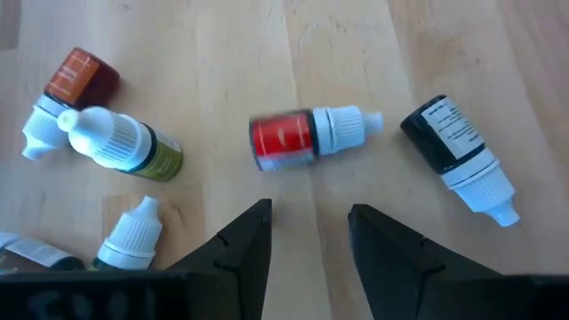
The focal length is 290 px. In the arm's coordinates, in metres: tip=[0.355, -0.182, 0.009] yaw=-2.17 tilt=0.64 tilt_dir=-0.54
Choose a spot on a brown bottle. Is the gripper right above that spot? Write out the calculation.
Brown bottle: at (73, 89)
Spot straight below the gripper: (312, 215)
Gap right in the picture: about -0.098 m
Gap up in the picture: about 0.049 m
Picture right, in the arm's axes = (cos(yaw), sin(yaw)) = (cos(-2.17), sin(-2.17)) = (-0.564, -0.826)
Picture up, in the arm's axes = (-sin(yaw), cos(yaw)) = (0.826, -0.564)
Move = gap right * picture right + gap up * picture up = -0.098 * (-0.564, -0.826) + 0.049 * (0.826, -0.564) = (0.096, 0.053) m
Goal = tip + move = (0.355, -0.182) + (0.096, 0.053) = (0.451, -0.129) m
Distance to move = sqrt(0.096^2 + 0.053^2) = 0.110 m
Lined up (within 0.02 m)? 0.110 >= 0.02, so no
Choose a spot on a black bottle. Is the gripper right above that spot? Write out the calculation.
Black bottle: at (455, 153)
Spot straight below the gripper: (312, 215)
Gap right in the picture: about 0.049 m
Gap up in the picture: about 0.017 m
Picture right, in the arm's axes = (cos(yaw), sin(yaw)) = (cos(-2.17), sin(-2.17)) = (-0.564, -0.826)
Picture up, in the arm's axes = (-sin(yaw), cos(yaw)) = (0.826, -0.564)
Move = gap right * picture right + gap up * picture up = 0.049 * (-0.564, -0.826) + 0.017 * (0.826, -0.564) = (-0.014, -0.050) m
Goal = tip + move = (0.355, -0.182) + (-0.014, -0.050) = (0.341, -0.232) m
Distance to move = sqrt((-0.014)^2 + (-0.050)^2) = 0.052 m
Lined up (within 0.02 m)? 0.052 >= 0.02, so no
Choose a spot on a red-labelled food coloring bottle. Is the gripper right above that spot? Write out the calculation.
Red-labelled food coloring bottle: at (306, 138)
Spot straight below the gripper: (312, 215)
Gap right in the picture: about -0.002 m
Gap up in the picture: about 0.025 m
Picture right, in the arm's axes = (cos(yaw), sin(yaw)) = (cos(-2.17), sin(-2.17)) = (-0.564, -0.826)
Picture up, in the arm's axes = (-sin(yaw), cos(yaw)) = (0.826, -0.564)
Move = gap right * picture right + gap up * picture up = -0.002 * (-0.564, -0.826) + 0.025 * (0.826, -0.564) = (0.022, -0.012) m
Goal = tip + move = (0.355, -0.182) + (0.022, -0.012) = (0.377, -0.194) m
Distance to move = sqrt(0.022^2 + (-0.012)^2) = 0.025 m
Lined up (within 0.02 m)? 0.025 >= 0.02, so no
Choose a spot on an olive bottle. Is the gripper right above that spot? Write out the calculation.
Olive bottle: at (124, 146)
Spot straight below the gripper: (312, 215)
Gap right in the picture: about -0.059 m
Gap up in the picture: about 0.018 m
Picture right, in the arm's axes = (cos(yaw), sin(yaw)) = (cos(-2.17), sin(-2.17)) = (-0.564, -0.826)
Picture up, in the arm's axes = (-sin(yaw), cos(yaw)) = (0.826, -0.564)
Move = gap right * picture right + gap up * picture up = -0.059 * (-0.564, -0.826) + 0.018 * (0.826, -0.564) = (0.048, 0.039) m
Goal = tip + move = (0.355, -0.182) + (0.048, 0.039) = (0.403, -0.143) m
Distance to move = sqrt(0.048^2 + 0.039^2) = 0.062 m
Lined up (within 0.02 m)? 0.062 >= 0.02, so no
